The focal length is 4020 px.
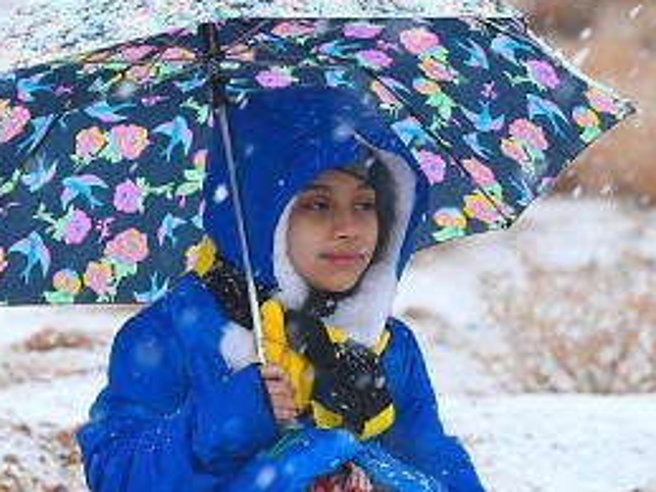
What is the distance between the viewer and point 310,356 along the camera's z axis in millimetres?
7174

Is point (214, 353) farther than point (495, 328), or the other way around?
point (495, 328)

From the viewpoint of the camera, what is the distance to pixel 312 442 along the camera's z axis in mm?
6999

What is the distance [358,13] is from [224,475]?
992mm

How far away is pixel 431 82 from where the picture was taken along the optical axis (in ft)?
26.5

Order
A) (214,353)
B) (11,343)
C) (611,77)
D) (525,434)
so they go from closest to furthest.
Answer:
1. (214,353)
2. (525,434)
3. (11,343)
4. (611,77)

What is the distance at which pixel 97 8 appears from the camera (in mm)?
6760

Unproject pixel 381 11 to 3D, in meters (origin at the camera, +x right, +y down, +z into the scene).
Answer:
(0.09, -0.38, 6.56)

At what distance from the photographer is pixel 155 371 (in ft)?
23.9

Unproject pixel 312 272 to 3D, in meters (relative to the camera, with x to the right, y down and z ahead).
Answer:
(-0.03, 0.05, 7.20)

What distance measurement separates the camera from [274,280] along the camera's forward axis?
7.24 metres

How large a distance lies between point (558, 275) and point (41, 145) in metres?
14.5

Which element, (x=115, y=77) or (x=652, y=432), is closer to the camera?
(x=115, y=77)

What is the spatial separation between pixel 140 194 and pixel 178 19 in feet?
5.87

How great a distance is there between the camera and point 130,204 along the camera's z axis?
26.8 feet

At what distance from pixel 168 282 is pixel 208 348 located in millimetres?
958

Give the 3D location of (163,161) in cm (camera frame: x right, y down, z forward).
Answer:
(-34, -17, 822)

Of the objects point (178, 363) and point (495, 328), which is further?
point (495, 328)

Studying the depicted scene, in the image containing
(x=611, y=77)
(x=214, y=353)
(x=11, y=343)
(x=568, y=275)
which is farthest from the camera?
(x=611, y=77)

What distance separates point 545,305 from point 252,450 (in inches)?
426

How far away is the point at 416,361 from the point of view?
25.2ft

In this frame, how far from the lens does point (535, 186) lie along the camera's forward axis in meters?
8.19

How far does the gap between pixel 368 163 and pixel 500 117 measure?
2.88ft
